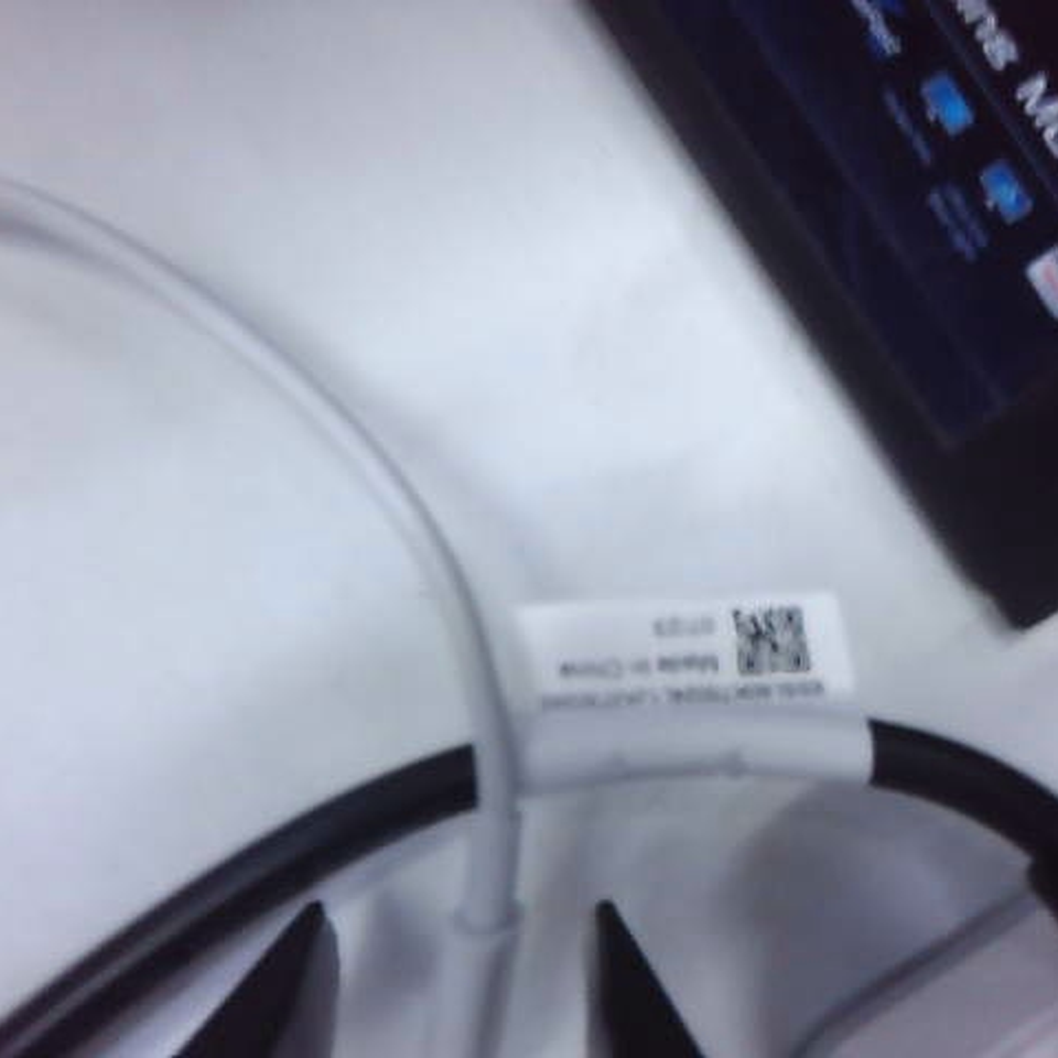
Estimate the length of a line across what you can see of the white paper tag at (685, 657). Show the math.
Physical size ≈ 1.1 cm
Opposite edges: (684, 601), (687, 702)
Apparent size = √((687 - 684)² + (702 - 601)²) = 101 px
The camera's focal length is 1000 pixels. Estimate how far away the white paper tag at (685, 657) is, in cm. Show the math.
Depth = focal length × physical size / apparent size = 1000 × 1.1 / 101 = 10.9 cm
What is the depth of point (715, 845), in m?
0.13
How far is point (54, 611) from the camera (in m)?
0.12
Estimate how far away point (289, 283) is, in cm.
12.9
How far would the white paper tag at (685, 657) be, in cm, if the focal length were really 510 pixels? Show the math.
Depth = focal length × physical size / apparent size = 510 × 1.1 / 101 = 5.6 cm
